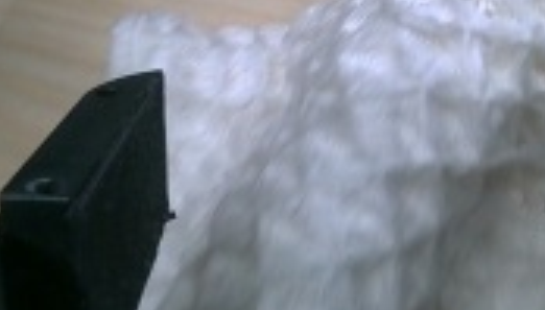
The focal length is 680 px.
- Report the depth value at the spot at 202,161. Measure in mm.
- 149 mm
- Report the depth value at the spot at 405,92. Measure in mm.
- 129 mm
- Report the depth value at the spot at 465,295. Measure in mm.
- 126 mm
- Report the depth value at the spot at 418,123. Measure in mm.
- 125 mm
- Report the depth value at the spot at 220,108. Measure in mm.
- 159 mm
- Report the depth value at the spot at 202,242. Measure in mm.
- 133 mm
